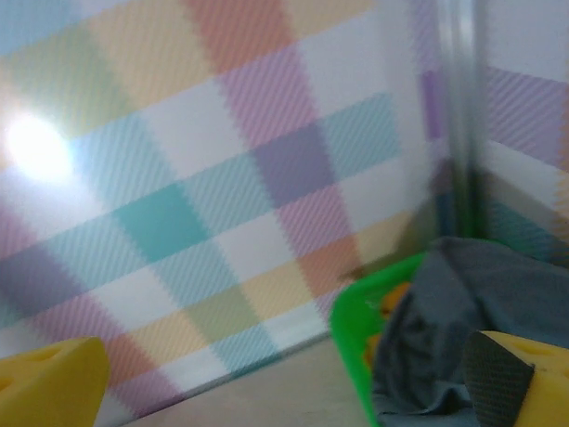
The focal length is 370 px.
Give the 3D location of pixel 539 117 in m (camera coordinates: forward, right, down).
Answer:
(0.370, 0.258, -0.097)

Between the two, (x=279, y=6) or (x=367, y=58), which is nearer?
(x=279, y=6)

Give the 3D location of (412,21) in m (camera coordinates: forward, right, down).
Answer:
(0.385, 0.135, -0.202)

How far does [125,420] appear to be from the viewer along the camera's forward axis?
0.578 meters

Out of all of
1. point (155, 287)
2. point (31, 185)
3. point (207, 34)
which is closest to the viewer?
point (207, 34)

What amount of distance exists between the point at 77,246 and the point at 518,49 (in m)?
0.520

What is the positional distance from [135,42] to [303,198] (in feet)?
0.821

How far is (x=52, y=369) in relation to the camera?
0.238ft

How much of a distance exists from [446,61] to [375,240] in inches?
9.65

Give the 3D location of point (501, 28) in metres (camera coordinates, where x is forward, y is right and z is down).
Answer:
(0.369, 0.219, -0.187)

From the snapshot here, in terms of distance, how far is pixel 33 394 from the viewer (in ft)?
0.219

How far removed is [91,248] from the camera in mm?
430

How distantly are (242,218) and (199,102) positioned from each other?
15.0cm

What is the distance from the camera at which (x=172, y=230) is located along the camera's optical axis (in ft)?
1.453

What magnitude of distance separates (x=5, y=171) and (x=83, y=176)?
73 mm

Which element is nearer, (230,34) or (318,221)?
(230,34)

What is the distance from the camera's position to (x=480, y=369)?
0.282 ft

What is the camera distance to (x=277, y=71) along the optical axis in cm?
37.9

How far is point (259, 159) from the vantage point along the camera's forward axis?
1.389 feet

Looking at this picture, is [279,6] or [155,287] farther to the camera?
[155,287]

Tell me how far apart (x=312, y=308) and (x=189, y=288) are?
0.191 m

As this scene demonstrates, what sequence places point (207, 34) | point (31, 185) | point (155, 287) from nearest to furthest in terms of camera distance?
point (207, 34) → point (31, 185) → point (155, 287)

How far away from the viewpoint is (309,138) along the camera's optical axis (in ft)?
1.394
